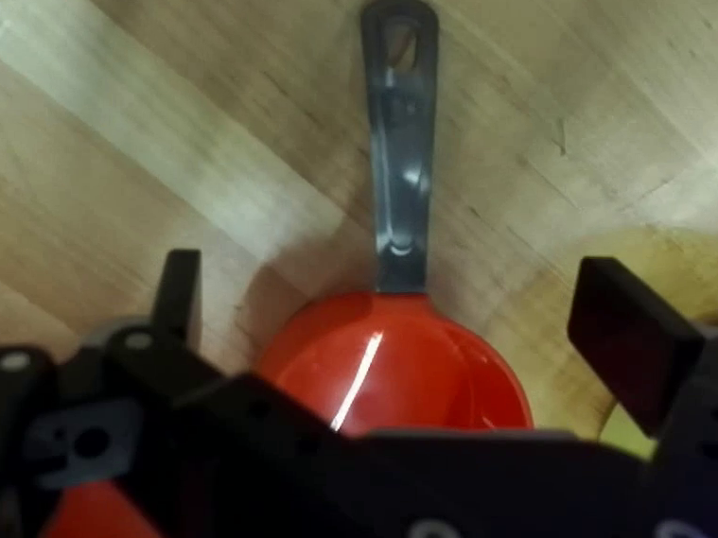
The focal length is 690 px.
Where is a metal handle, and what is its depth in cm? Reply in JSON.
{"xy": [396, 18], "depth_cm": 17.8}
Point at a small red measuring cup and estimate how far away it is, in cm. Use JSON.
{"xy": [388, 368], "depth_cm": 20.6}
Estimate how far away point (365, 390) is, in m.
0.208
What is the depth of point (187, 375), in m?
0.103
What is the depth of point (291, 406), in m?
0.092
